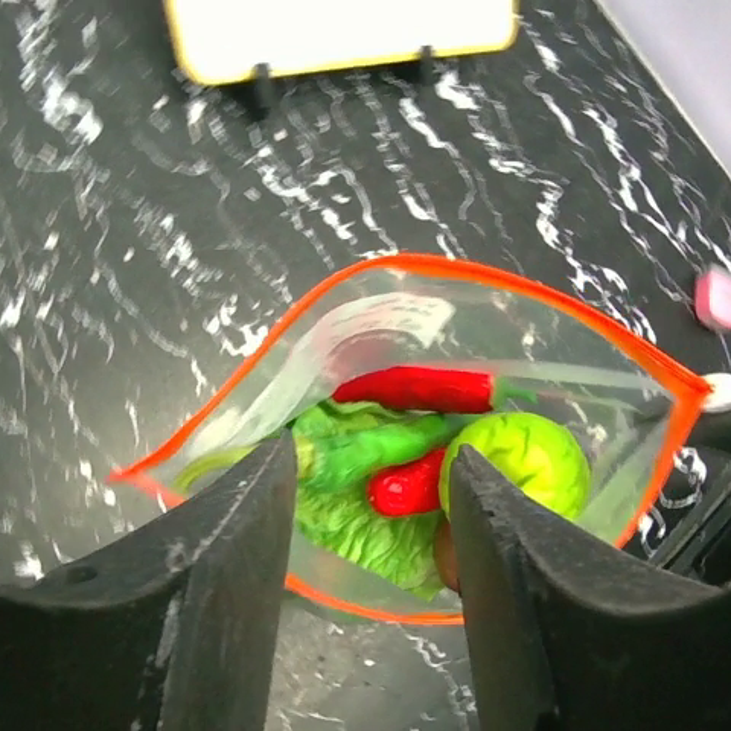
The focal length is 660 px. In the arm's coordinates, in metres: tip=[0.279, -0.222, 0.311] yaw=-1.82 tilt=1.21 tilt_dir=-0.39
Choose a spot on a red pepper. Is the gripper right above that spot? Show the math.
Red pepper: at (405, 387)
Spot straight below the gripper: (208, 537)
Error right in the image ≈ 0.053 m
Error up in the image ≈ 0.051 m
Image right, in the arm's axes = (cos(yaw), sin(yaw)) = (cos(-1.82), sin(-1.82)) = (-0.247, -0.969)
Image up, in the arm's axes = (-sin(yaw), cos(yaw)) = (0.969, -0.247)
Move = error right · image right + error up · image up = 0.053 · (-0.247, -0.969) + 0.051 · (0.969, -0.247) = (0.036, -0.064) m
Goal = tip + move = (0.279, -0.222) + (0.036, -0.064) = (0.315, -0.286) m
Length of the move = √(0.036² + (-0.064)²) = 0.073 m
Lined up (within 0.02 m)? 0.073 ≥ 0.02, so no
